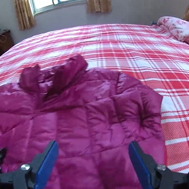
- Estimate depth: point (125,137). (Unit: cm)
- ~14.4 cm
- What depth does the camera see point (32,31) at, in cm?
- ~184.2 cm
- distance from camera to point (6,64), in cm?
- ~55.8 cm
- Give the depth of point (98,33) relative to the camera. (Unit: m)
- ~0.701 m
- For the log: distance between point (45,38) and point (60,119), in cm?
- ~92.2 cm
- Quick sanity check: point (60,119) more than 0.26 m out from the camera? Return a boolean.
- false
